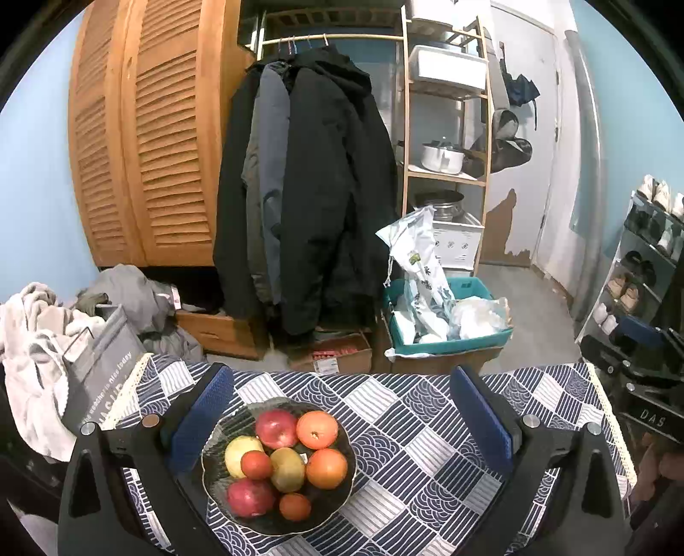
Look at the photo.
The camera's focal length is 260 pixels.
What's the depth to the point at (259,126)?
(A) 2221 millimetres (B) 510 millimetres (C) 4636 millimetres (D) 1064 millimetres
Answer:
B
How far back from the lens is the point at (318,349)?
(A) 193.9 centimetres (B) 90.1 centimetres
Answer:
B
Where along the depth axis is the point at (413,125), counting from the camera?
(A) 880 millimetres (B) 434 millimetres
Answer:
A
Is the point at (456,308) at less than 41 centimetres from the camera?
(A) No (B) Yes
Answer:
A
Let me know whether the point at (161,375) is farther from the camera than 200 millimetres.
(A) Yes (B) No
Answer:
A
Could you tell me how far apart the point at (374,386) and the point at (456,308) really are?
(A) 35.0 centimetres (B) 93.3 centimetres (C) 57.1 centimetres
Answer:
A
